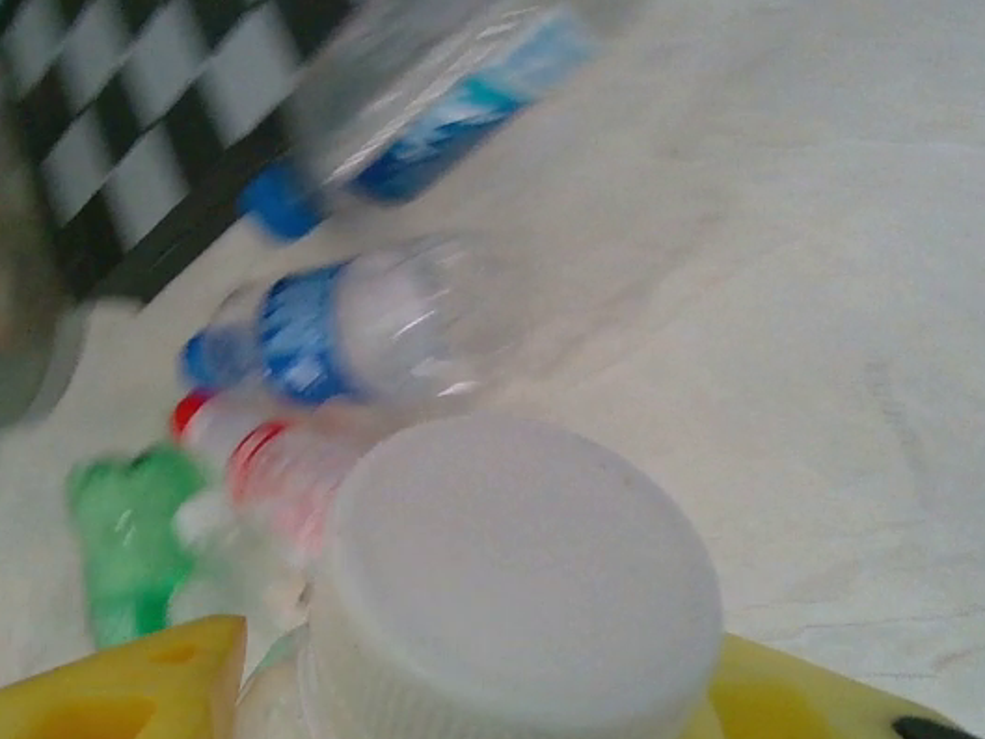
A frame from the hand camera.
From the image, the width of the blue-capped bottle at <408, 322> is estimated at 5 centimetres.
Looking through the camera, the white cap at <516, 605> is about 6 centimetres away.
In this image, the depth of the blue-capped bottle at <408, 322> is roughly 25 centimetres.
